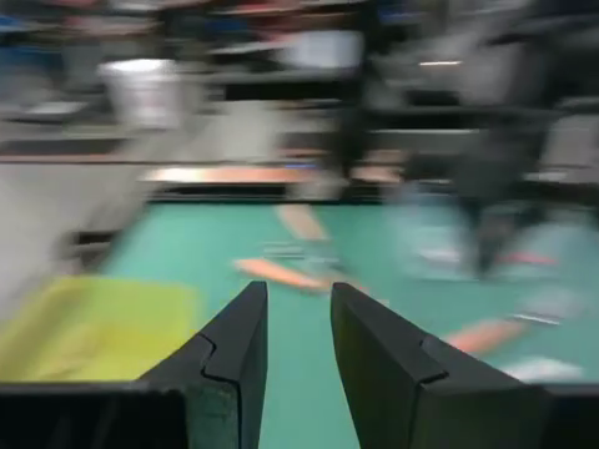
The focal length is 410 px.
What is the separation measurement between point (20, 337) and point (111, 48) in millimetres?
4336

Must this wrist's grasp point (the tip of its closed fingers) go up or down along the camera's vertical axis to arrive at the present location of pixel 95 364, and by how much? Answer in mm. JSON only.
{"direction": "down", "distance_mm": 130}

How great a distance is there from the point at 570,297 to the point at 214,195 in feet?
1.779

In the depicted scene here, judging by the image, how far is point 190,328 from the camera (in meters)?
0.411

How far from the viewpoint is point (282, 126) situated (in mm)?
3789

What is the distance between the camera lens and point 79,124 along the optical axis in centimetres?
404.3

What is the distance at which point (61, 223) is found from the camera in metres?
2.393

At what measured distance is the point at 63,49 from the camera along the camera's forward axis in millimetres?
3879

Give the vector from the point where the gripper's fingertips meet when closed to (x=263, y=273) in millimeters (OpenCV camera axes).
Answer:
(-48, 45, 424)

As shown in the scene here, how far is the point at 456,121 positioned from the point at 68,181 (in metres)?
2.879

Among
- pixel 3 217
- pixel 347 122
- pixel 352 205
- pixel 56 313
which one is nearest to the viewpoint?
pixel 56 313

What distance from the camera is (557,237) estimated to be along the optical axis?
597 millimetres

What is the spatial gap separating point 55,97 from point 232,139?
7.175 ft

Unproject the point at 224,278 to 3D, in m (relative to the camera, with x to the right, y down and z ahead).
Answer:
(-0.102, 0.072, 0.533)

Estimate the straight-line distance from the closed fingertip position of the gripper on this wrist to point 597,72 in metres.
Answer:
0.273

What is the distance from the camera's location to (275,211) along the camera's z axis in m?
0.679

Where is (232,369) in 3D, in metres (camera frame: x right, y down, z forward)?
(-0.010, 0.022, 0.061)

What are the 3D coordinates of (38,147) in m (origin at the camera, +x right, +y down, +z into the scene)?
(-2.429, -0.716, 3.533)

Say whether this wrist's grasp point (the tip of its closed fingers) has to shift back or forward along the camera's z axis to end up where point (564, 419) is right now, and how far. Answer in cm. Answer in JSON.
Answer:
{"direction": "back", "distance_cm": 7.2}

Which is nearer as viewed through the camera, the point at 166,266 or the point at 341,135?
the point at 166,266

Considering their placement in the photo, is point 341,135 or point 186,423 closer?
point 186,423

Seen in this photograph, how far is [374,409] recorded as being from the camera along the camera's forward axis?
0.077 meters

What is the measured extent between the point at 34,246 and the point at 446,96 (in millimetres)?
2260

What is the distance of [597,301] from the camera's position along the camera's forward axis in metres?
0.485

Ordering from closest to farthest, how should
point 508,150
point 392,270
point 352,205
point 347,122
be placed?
1. point 508,150
2. point 392,270
3. point 347,122
4. point 352,205

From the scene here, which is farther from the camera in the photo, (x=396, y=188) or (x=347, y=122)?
(x=396, y=188)

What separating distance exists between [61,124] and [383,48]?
175.26 inches
